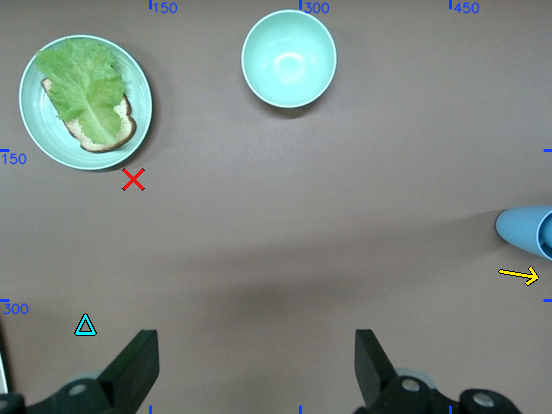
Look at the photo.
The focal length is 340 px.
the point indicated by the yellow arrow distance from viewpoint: 22 inches
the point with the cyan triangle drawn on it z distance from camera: 22 inches
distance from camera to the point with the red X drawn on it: 21 inches
